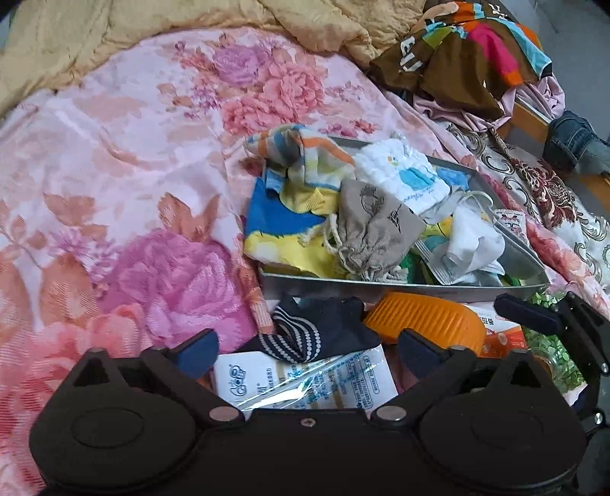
more distant of the point at (x=63, y=271) / the point at (x=511, y=152) - the point at (x=511, y=152)
the point at (x=548, y=226) camera range - 36.9 cm
the point at (x=331, y=31) or the point at (x=304, y=344) in front - the point at (x=304, y=344)
direct distance the point at (x=291, y=77)–the point at (x=331, y=31) - 15.0 cm
the point at (x=516, y=357) camera depth - 7.5 cm
the point at (x=291, y=77) depth from viewpoint - 47.9 cm
direct distance the point at (x=516, y=357)–the point at (x=63, y=271) - 24.8 cm
